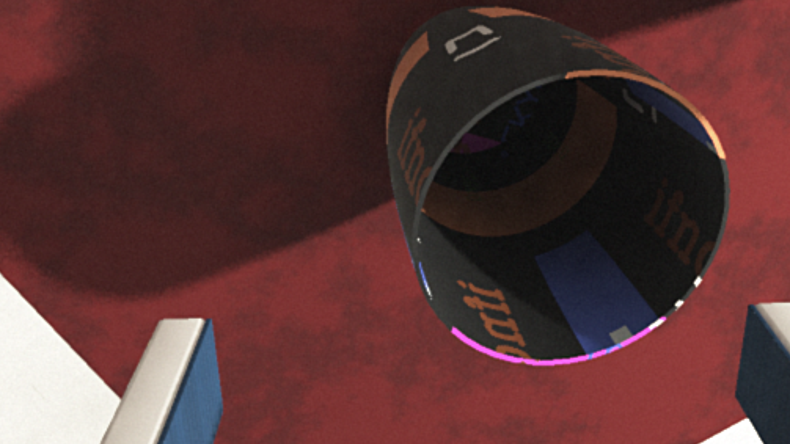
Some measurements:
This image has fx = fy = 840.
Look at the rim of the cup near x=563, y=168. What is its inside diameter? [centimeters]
~6.3 cm

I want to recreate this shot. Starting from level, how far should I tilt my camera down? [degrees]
~61°

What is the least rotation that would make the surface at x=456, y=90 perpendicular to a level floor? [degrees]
~1°

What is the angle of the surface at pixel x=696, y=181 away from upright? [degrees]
~1°

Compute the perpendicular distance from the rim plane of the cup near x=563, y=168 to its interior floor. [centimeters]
~9.0 cm

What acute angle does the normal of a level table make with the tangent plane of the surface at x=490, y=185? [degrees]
~10°

